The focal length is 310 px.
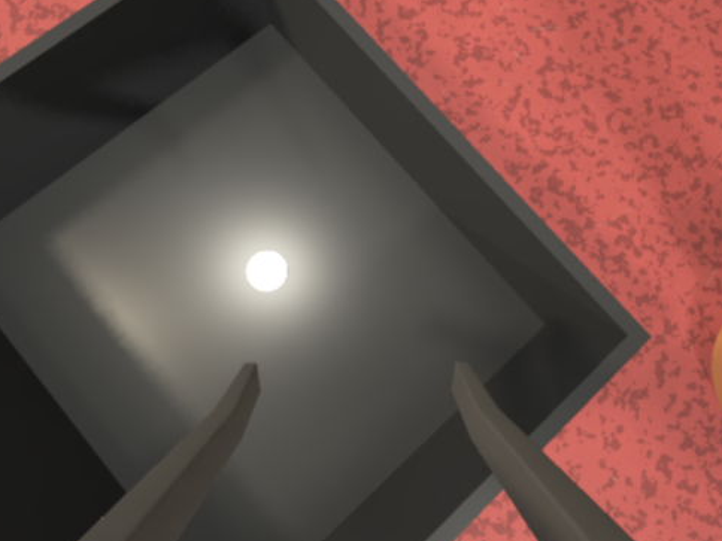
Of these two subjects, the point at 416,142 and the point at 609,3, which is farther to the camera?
the point at 609,3

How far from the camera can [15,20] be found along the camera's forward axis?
18.3cm

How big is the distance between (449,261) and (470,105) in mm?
100

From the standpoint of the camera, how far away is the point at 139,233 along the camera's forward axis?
0.171 m

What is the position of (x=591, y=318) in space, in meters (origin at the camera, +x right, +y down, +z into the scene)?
(0.100, 0.021, 0.134)

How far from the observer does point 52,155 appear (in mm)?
160

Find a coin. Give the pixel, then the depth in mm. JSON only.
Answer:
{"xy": [267, 270], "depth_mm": 169}

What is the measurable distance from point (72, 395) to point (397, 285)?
0.181 metres

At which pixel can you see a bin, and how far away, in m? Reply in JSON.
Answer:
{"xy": [166, 307], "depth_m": 0.167}

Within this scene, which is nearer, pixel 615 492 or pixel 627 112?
pixel 615 492

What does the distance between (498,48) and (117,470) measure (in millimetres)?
325

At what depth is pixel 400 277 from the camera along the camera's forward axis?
17.4 cm

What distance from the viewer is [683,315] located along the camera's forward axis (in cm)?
18.1

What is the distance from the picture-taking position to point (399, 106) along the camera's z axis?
138 mm

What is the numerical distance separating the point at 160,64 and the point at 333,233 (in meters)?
0.126

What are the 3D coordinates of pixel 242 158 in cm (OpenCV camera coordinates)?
(-6.9, -6.5, 17.7)

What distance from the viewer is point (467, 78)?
7.48 inches

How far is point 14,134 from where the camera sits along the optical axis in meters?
0.141

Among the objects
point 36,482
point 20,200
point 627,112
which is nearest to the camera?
point 36,482
